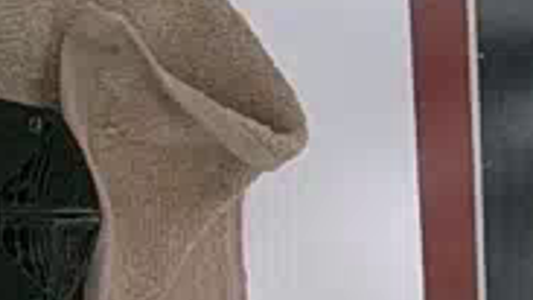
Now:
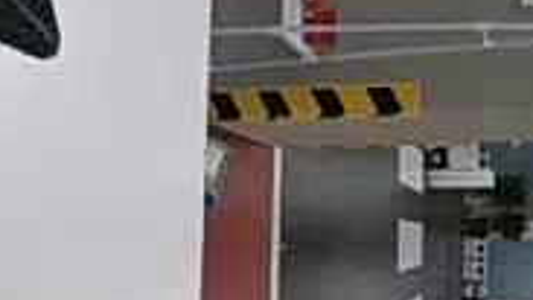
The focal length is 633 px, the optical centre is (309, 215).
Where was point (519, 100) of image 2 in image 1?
out of view
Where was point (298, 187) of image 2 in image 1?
out of view
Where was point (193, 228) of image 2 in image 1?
out of view
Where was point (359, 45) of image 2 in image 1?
out of view
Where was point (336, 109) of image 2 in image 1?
out of view
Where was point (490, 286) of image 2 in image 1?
out of view
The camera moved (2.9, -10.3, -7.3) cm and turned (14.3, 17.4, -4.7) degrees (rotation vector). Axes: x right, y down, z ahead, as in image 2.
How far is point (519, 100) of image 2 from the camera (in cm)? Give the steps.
In image 1: out of view, so can't triangulate
Depth by eye ≈ 190.4 cm
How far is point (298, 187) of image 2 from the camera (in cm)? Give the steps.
In image 1: out of view, so can't triangulate
Depth by eye ≈ 356.4 cm
